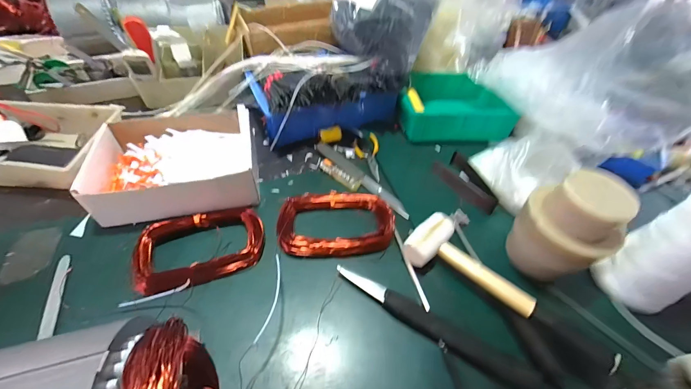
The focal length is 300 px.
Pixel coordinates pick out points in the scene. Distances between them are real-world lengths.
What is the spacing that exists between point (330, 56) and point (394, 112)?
178mm

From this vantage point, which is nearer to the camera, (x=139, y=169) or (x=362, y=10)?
(x=139, y=169)

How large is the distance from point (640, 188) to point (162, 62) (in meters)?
1.03

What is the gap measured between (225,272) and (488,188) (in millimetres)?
454

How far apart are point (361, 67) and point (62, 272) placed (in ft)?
1.93

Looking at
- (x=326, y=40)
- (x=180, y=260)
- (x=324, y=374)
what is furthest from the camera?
(x=326, y=40)

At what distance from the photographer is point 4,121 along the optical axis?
1.856ft

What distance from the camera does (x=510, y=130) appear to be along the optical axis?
65.2 cm

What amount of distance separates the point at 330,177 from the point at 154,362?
0.42m

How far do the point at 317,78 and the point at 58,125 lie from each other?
499mm

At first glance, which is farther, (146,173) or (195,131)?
(195,131)

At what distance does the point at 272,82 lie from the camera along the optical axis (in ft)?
1.96

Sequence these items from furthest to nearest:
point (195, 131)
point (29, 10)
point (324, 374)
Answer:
point (29, 10)
point (195, 131)
point (324, 374)

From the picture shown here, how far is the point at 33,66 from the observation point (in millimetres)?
683

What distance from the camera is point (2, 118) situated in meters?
0.57

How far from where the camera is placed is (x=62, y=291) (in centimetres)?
40.0

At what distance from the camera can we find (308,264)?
1.446ft

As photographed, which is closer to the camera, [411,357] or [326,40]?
[411,357]

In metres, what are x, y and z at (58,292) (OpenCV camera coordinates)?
(-0.378, 0.129, 0.399)

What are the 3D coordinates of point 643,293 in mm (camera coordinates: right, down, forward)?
(398, 132, 403)

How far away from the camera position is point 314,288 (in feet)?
1.37

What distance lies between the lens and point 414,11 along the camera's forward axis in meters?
0.62

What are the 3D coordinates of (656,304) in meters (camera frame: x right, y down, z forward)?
(0.410, 0.145, 0.399)
